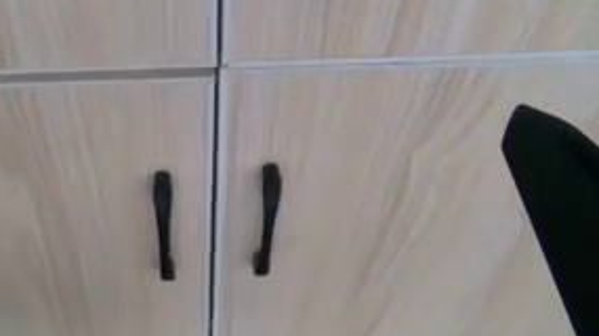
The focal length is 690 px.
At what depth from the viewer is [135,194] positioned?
0.514m

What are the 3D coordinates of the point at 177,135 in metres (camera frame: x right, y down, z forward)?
(-0.083, -0.022, 0.462)

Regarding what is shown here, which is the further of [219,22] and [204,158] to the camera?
[204,158]

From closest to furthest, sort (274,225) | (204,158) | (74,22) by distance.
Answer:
(74,22) < (204,158) < (274,225)

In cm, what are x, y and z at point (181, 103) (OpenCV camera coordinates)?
(-7.6, -4.1, 43.6)

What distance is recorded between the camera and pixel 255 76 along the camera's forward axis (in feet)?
1.405

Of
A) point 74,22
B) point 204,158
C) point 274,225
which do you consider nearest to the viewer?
point 74,22

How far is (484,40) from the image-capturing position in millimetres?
451

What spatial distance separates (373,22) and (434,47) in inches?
2.09

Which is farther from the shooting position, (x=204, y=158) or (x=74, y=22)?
(x=204, y=158)

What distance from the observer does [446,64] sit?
461 mm

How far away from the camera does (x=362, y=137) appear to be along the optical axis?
50.8 centimetres

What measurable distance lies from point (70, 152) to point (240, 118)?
119mm

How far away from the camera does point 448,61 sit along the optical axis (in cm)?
46.1

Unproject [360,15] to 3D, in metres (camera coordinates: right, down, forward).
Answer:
(0.033, -0.088, 0.407)

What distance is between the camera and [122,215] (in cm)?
53.4

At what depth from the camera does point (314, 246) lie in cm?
62.3

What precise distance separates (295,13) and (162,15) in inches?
2.94

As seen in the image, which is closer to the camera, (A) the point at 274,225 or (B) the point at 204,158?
(B) the point at 204,158

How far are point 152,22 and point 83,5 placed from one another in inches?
1.54

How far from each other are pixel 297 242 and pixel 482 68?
0.760 ft

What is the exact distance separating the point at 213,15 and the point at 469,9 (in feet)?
0.501

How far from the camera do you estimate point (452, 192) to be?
0.594m
